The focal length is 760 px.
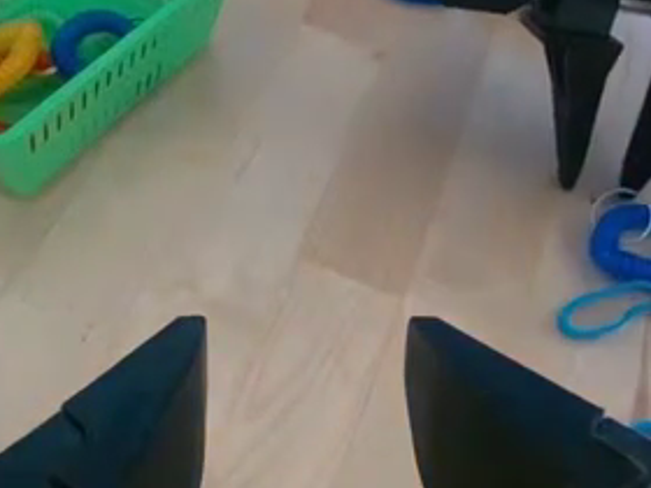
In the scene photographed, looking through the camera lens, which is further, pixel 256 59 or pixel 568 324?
pixel 256 59

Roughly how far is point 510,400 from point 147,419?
0.037 metres

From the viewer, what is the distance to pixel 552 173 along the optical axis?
0.358 m

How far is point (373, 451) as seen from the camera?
273 millimetres

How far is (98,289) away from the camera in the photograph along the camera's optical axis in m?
0.285

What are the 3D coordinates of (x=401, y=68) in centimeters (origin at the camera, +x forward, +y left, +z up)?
(37.8, -3.6, 8.7)

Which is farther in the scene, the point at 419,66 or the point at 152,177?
the point at 419,66

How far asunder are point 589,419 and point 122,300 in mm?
232

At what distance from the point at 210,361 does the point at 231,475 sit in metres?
0.043

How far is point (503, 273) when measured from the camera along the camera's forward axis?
32.3 cm

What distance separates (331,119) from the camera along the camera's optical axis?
13.87 inches

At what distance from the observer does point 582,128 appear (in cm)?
33.0

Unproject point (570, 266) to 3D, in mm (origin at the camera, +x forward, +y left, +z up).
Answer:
(332, -102, -9)

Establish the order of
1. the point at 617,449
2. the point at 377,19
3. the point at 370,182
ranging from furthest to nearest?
the point at 377,19 → the point at 370,182 → the point at 617,449

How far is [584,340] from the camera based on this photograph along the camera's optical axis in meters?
0.313

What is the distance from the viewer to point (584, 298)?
323mm

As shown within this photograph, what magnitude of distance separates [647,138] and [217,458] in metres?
0.224

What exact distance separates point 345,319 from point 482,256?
0.068 metres

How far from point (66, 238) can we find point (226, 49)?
0.425 ft

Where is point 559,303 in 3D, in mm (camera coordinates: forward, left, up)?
(321, -94, -24)

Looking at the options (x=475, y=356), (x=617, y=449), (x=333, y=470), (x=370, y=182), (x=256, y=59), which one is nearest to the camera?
(x=617, y=449)

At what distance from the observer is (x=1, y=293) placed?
0.276m
